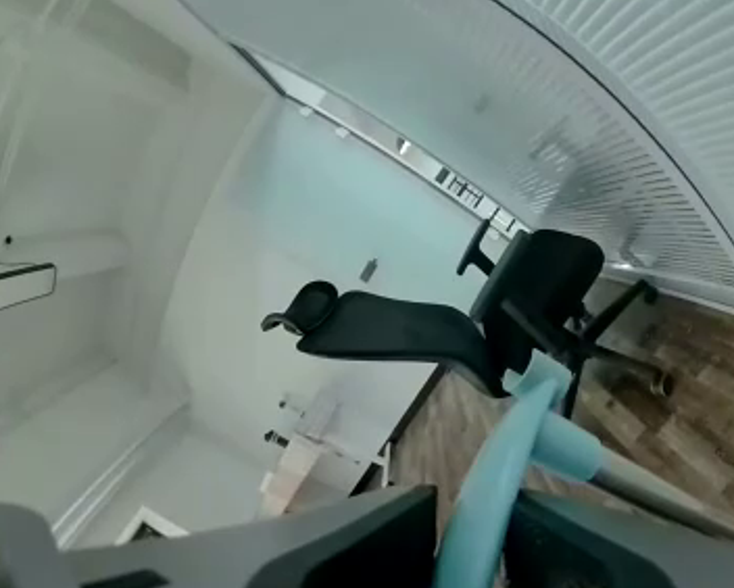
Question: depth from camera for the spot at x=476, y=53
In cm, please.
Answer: 57.7 centimeters.

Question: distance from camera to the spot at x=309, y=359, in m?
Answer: 2.807 meters.

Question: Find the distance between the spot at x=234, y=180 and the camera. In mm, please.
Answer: 2670 millimeters.

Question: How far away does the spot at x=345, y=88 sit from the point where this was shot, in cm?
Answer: 137.5 centimeters.

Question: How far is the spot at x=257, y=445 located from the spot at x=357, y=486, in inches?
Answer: 43.7 inches.

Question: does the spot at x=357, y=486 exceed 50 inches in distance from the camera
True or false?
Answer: True.

